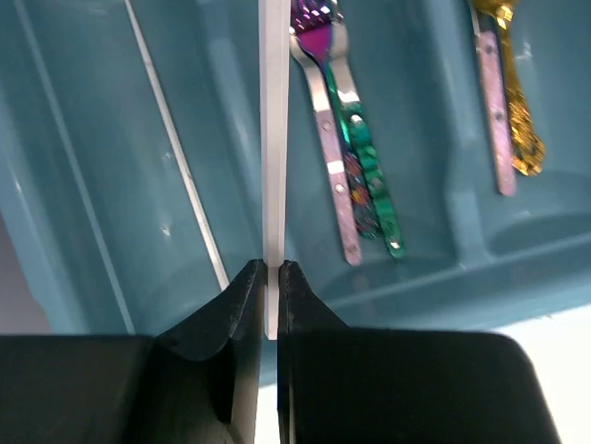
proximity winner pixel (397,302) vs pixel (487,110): Pixel (397,302).
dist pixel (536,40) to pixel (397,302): 206 millimetres.
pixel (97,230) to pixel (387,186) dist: 202 millimetres.
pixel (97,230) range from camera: 249 millimetres.
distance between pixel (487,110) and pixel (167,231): 246 millimetres.
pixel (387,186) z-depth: 282 millimetres.
